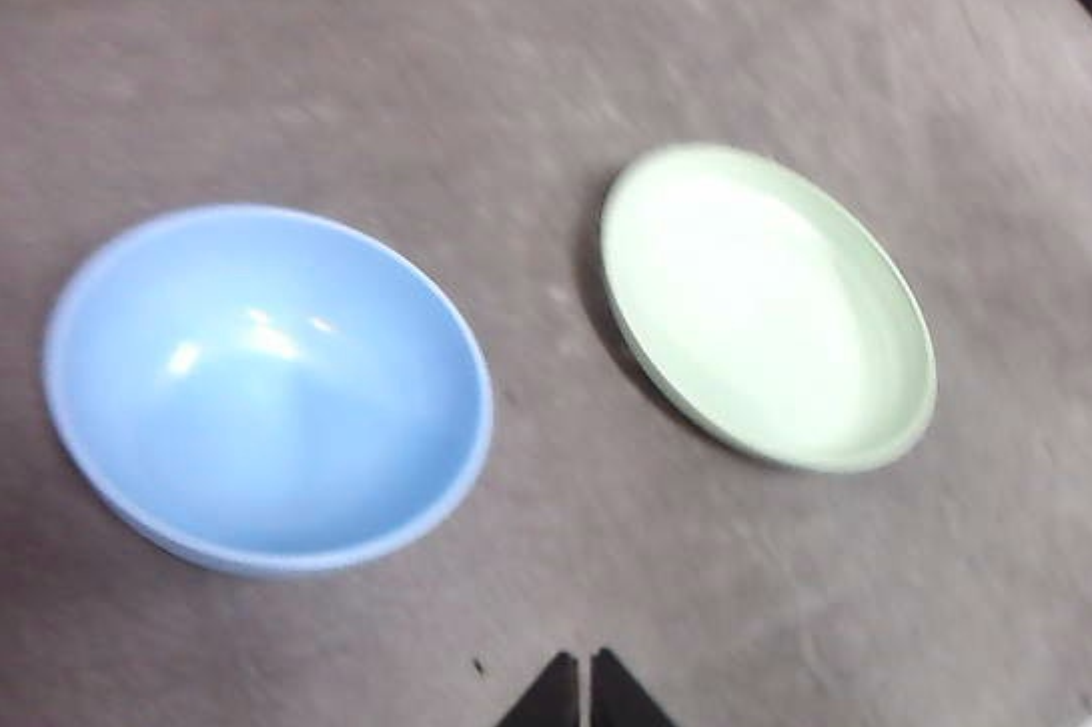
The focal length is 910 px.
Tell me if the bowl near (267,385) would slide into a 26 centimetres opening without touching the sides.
yes
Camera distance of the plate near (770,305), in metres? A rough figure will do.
roughly 0.50 metres
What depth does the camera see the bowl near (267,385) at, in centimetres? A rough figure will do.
roughly 34 centimetres
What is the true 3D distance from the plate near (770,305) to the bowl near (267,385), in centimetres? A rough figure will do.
roughly 28 centimetres
